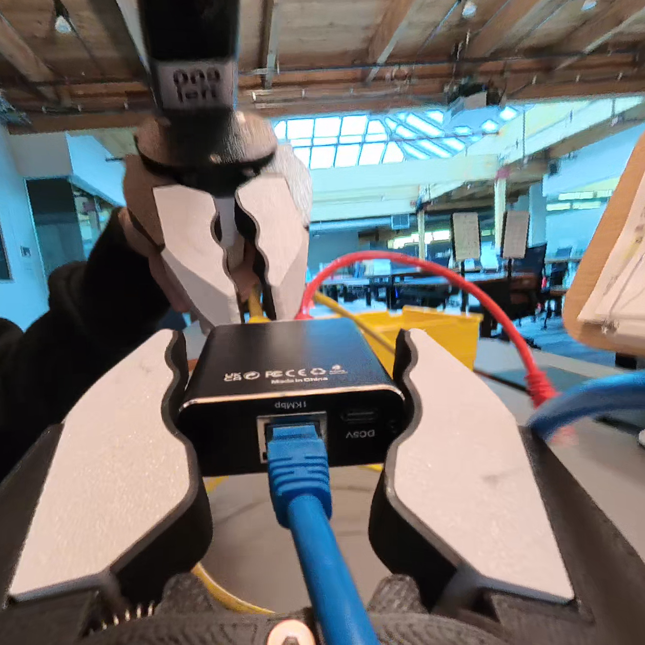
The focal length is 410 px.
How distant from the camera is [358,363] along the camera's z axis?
106 millimetres

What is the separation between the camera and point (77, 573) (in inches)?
2.18

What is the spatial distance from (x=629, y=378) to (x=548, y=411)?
0.022 meters

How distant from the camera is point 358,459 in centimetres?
9.7

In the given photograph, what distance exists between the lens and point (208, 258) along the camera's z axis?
17.6 centimetres

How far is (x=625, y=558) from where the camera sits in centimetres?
6.5

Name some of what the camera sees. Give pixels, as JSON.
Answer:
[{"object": "yellow bin", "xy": [432, 331]}, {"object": "blue cord", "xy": [297, 454]}]

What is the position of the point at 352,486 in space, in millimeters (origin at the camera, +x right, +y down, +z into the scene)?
(23, 134, 323)

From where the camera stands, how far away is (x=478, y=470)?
0.078 meters

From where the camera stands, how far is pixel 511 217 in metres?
3.119

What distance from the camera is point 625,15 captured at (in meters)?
4.900

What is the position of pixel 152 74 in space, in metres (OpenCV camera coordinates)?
(-0.086, -0.121, 0.212)
